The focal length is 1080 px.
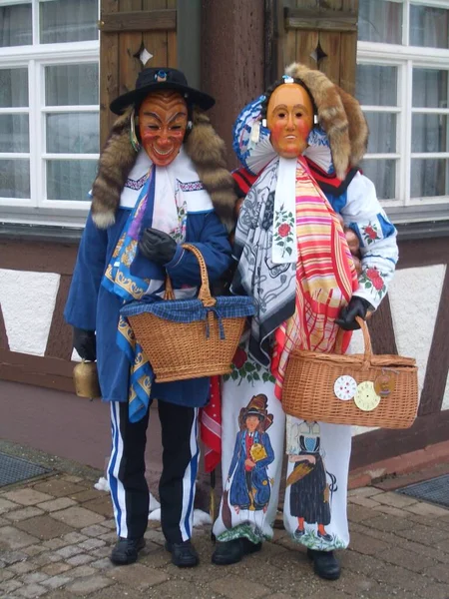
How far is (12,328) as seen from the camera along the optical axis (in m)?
5.87

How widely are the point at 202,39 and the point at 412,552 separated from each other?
7.83 feet

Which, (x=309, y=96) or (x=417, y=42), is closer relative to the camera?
(x=309, y=96)

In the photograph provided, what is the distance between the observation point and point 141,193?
13.4ft

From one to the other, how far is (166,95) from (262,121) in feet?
1.24

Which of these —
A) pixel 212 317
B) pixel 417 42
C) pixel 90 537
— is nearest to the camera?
pixel 212 317

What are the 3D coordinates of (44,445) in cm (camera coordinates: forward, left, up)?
(582, 97, -79)

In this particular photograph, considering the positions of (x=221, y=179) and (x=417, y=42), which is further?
(x=417, y=42)

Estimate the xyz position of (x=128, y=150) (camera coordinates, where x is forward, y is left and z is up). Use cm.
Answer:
(413, 37, 57)

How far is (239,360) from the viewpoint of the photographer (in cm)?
423

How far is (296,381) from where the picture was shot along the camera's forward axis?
13.0ft

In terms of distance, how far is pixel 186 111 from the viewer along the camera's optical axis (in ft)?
13.5

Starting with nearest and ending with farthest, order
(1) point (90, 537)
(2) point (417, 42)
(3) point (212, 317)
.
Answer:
1. (3) point (212, 317)
2. (1) point (90, 537)
3. (2) point (417, 42)

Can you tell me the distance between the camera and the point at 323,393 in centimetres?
390

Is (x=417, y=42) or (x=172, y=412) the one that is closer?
(x=172, y=412)

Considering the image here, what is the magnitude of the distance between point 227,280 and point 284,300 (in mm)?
323

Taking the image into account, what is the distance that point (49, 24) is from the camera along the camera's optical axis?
18.8 feet

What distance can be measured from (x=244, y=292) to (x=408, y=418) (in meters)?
0.78

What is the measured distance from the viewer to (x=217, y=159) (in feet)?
13.7

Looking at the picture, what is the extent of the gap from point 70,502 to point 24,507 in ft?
0.71

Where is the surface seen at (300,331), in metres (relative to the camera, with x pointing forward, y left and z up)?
(4.09, -0.29, -0.12)

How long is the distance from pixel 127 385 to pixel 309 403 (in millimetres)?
712

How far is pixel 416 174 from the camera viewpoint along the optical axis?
5953 mm
